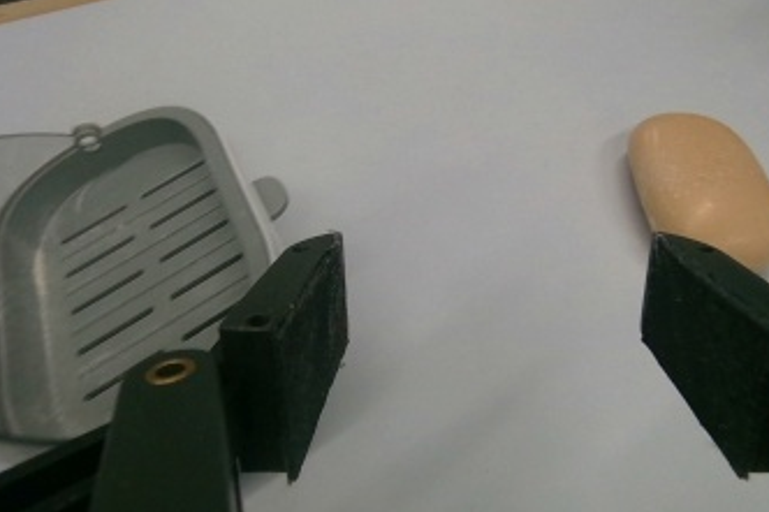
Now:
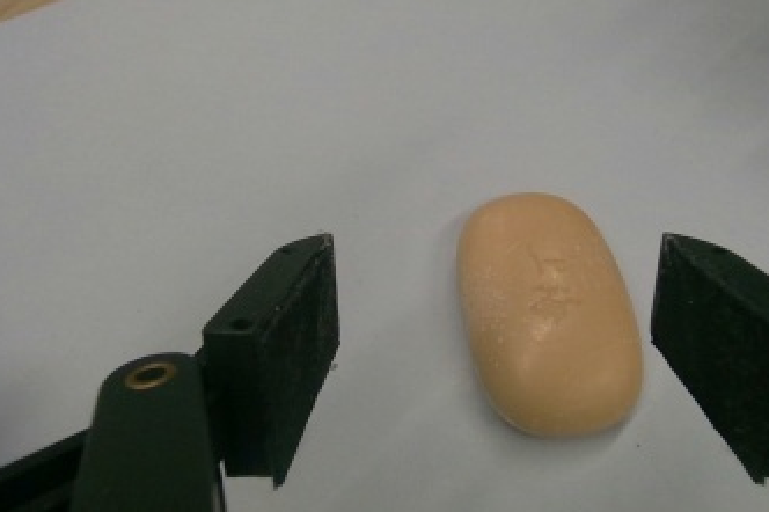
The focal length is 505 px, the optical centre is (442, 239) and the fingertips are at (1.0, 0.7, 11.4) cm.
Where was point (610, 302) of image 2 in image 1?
[758, 181]
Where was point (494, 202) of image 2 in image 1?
[656, 116]
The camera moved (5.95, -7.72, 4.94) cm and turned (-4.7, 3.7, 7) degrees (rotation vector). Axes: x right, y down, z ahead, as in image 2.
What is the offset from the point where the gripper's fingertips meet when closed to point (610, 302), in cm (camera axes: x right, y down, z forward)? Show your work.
Match in image 1: (758, 181)
Lens distortion: small
Without the rotation = (758, 181) rotated by (4.7, -3.7, -7) degrees = (707, 106)
Disparity in y = 106 - 302 = -196 px
Pixels from centre = 106 - 239 = -133 px
Depth = (focal length · move down - pixels from centre · move ahead) / disparity = (505 · (-7.72) - (-133) · 4.94) / (-196) = (-3898.6 - (-657.02)) / (-196) = -3241.58 / (-196) = 16.5 cm
Right of the camera = (x - centre x) · depth / focal length = (610 - 442) · 16.5 / 505 = 5.5 cm
Down from the camera = (y - centre y) · depth / focal length = (302 - 239) · 16.5 / 505 = 2.1 cm
From the fingertips = (right, down, depth) - fingertips = (5.5, 2.1, 16.5) - (1.0, 0.7, 11.4) = (4.5, 1.4, 5.1) cm
Between the fingers? no
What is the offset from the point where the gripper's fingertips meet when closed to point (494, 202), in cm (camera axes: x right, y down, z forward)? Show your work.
Match in image 1: (656, 116)
Lens distortion: small
Without the rotation = (656, 116) rotated by (4.7, -3.7, -7) degrees = (605, 51)
Disparity in y = 51 - 202 = -151 px
Pixels from centre = 51 - 239 = -188 px
Depth = (focal length · move down - pixels from centre · move ahead) / disparity = (505 · (-7.72) - (-188) · 4.94) / (-151) = (-3898.6 - (-928.72)) / (-151) = -2969.88 / (-151) = 19.7 cm
Right of the camera = (x - centre x) · depth / focal length = (494 - 442) · 19.7 / 505 = 2.0 cm
Down from the camera = (y - centre y) · depth / focal length = (202 - 239) · 19.7 / 505 = -1.4 cm
From the fingertips = (right, down, depth) - fingertips = (2.0, -1.4, 19.7) - (1.0, 0.7, 11.4) = (1.0, -2.1, 8.3) cm
Between the fingers? no
